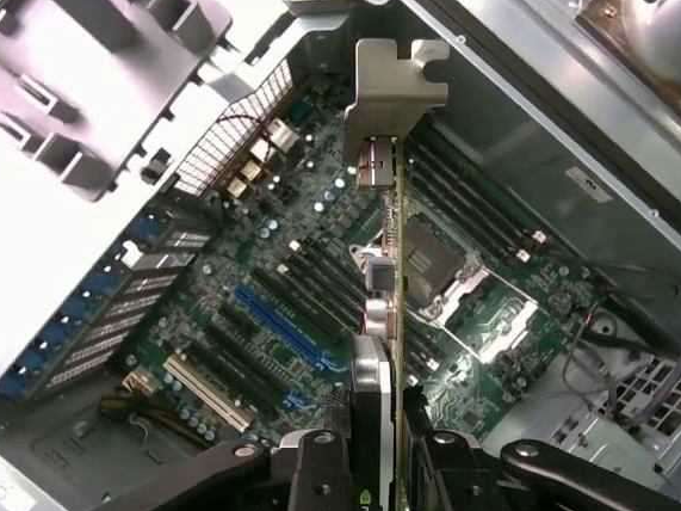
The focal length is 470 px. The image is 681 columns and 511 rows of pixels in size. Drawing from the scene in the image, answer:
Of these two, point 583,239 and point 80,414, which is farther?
point 583,239

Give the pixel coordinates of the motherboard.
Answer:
(208, 382)

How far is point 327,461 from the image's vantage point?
0.10 m

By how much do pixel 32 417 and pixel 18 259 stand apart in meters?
0.19

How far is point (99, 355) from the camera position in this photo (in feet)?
1.17

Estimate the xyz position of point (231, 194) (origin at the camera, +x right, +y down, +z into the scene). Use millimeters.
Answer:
(-88, -50, 382)

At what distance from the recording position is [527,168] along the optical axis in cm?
32.6

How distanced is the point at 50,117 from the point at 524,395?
1.549 ft

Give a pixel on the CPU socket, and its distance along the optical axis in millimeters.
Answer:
[439,263], 393 millimeters

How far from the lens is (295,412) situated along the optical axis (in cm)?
39.6

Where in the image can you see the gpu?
(373, 330)

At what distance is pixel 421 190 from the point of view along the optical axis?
394mm

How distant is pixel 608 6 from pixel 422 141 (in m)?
0.21

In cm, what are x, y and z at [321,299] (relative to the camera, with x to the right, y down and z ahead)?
(-1.6, 3.6, 38.9)

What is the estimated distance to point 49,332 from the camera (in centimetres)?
27.4

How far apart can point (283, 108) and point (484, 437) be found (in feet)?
1.06

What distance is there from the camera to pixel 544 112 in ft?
0.81

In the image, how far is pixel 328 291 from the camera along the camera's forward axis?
0.39 m

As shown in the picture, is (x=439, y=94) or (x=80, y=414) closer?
(x=439, y=94)
